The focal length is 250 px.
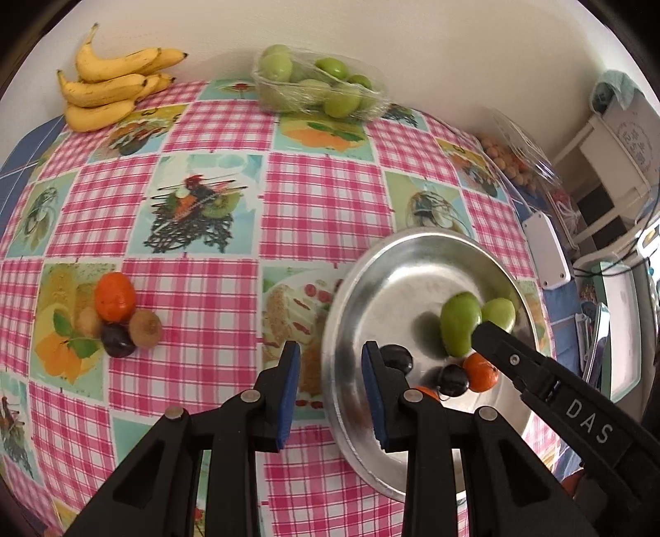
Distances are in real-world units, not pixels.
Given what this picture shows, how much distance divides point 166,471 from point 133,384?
0.472 ft

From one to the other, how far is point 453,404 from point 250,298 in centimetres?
19.4

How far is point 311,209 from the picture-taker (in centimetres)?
22.2

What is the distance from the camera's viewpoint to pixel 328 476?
0.145 metres

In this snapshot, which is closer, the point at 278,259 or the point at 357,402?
the point at 357,402

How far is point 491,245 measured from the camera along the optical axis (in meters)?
0.275

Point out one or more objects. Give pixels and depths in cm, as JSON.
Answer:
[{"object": "dark plum", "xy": [118, 345], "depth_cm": 12.6}, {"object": "tangerine", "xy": [114, 296], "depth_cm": 12.8}, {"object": "kiwi", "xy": [144, 329], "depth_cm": 13.3}]

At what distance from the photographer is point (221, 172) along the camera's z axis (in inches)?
8.41

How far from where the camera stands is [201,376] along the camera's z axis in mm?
152

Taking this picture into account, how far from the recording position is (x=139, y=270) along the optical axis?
164mm

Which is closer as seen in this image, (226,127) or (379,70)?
(226,127)

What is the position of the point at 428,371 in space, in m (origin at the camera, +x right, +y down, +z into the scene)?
(0.084, 0.074, 0.194)

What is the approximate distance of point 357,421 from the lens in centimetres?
16.0

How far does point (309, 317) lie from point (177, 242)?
4.95 inches

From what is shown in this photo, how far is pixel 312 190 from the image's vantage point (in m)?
0.229

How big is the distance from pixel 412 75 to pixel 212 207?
390mm

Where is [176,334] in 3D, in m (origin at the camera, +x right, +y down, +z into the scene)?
(-0.111, 0.037, 0.158)

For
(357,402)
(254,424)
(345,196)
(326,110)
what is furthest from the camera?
(326,110)
